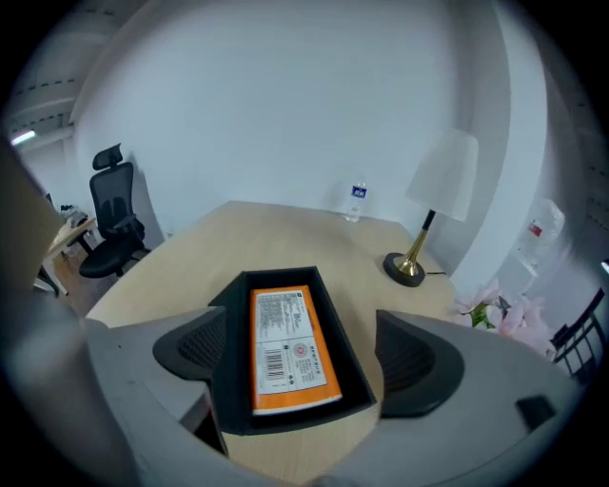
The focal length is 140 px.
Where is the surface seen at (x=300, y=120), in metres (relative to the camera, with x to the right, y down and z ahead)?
(-0.019, -0.490, 0.485)

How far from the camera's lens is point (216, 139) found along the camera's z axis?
1.815 feet

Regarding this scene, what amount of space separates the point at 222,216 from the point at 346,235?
497mm

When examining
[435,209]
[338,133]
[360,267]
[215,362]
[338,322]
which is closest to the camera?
[215,362]

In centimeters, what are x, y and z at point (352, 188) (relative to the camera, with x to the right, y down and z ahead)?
(19.0, -20.5, 53.9)

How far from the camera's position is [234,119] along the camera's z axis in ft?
1.642

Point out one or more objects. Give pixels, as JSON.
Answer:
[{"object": "black open-top container", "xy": [224, 386]}]

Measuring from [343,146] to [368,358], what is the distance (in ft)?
2.184

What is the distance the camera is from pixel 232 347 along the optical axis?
0.419 feet

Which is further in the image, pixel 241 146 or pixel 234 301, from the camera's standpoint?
pixel 241 146

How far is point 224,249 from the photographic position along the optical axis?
375 millimetres

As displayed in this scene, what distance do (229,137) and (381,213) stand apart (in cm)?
80.1

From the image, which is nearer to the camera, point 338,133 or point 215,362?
point 215,362

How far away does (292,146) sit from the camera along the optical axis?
546 millimetres

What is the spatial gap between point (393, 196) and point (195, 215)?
3.726ft

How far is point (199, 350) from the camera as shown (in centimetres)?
5.0

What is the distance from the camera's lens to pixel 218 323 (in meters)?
0.070

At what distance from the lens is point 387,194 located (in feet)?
1.884
